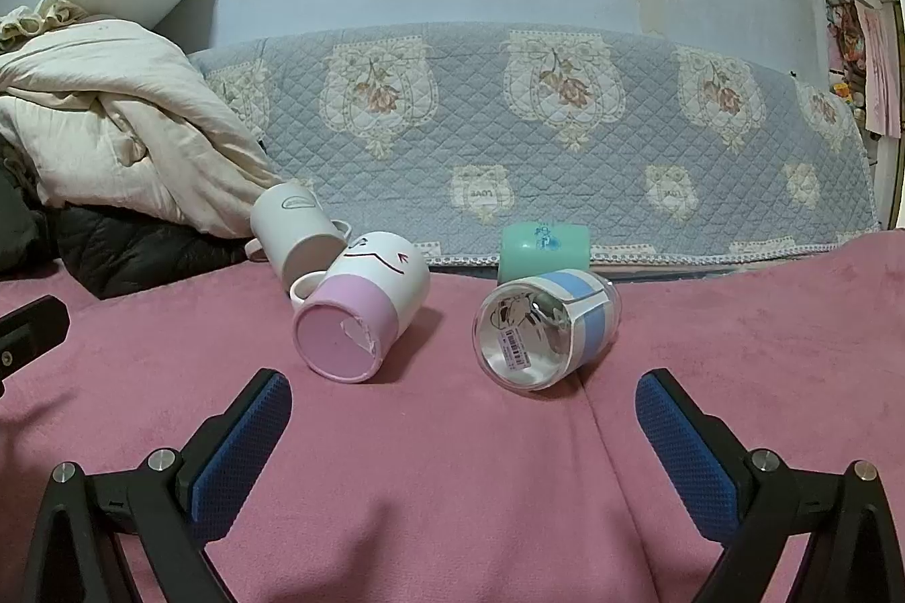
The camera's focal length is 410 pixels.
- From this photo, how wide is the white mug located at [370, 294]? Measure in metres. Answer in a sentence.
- The width of the white mug located at [370, 294] is 0.063 m.
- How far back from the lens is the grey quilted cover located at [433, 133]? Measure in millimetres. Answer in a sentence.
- The range from the camera to the grey quilted cover located at [433, 133] is 597 mm.
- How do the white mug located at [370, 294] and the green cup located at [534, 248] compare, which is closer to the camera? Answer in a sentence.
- Of the white mug located at [370, 294] and the green cup located at [534, 248], the one in front from the camera's view is the white mug.
